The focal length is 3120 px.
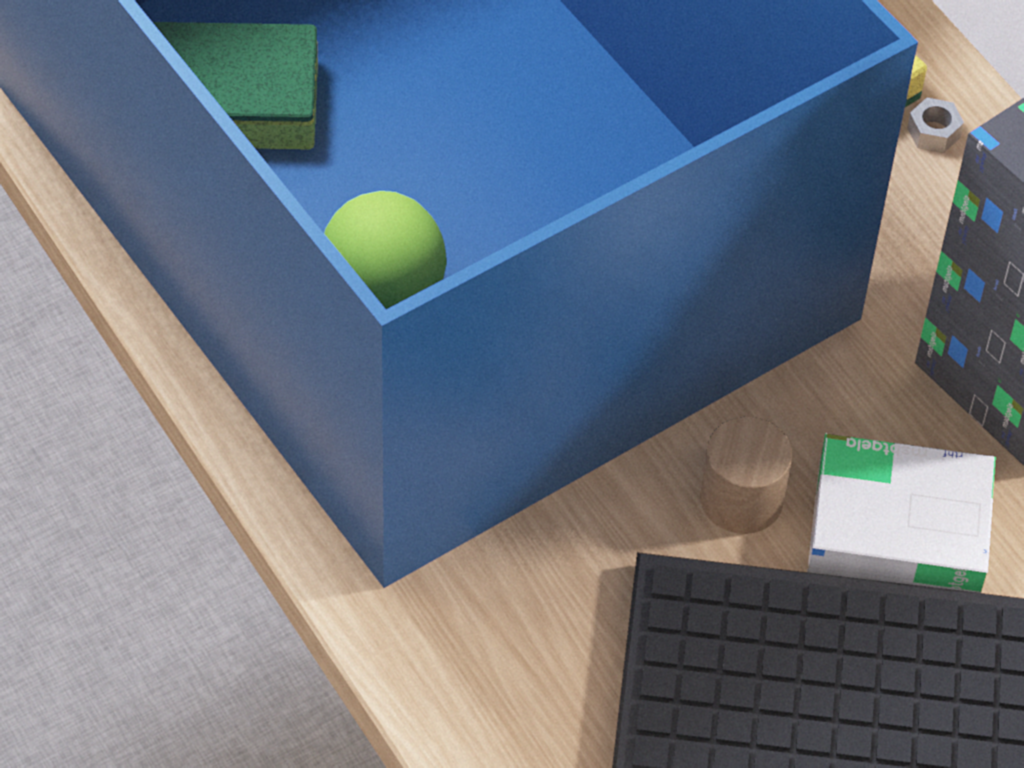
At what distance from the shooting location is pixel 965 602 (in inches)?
60.03

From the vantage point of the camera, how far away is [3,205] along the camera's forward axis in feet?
8.105

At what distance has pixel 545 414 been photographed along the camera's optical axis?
1509 mm

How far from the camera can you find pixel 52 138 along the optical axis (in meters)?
1.673

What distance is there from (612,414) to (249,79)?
0.293 meters

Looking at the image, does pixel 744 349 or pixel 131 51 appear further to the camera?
pixel 744 349

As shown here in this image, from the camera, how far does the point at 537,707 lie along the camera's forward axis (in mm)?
1503

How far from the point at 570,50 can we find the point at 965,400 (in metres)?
0.311

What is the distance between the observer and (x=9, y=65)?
1.678m

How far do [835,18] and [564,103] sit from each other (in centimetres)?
24.8

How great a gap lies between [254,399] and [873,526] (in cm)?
31.7

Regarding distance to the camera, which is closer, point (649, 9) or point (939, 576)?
point (939, 576)

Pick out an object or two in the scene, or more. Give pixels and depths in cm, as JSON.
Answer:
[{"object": "box", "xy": [902, 514], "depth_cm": 154.1}]

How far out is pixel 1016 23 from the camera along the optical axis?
2.214 meters

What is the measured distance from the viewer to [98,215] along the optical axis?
1.666m

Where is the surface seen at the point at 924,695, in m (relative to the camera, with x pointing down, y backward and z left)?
(0.149, -1.496, -0.198)

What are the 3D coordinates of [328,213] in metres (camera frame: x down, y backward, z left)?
(-0.091, -1.669, 0.098)

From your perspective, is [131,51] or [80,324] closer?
[131,51]
